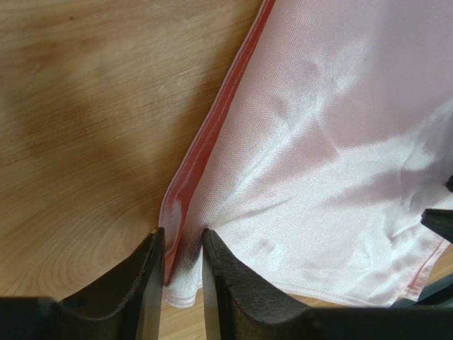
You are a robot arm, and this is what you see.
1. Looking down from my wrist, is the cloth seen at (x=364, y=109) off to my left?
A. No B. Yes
A
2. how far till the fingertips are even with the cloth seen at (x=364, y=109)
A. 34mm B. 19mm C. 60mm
C
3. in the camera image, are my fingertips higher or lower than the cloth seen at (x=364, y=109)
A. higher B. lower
B
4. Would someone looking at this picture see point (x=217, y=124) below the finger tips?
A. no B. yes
A
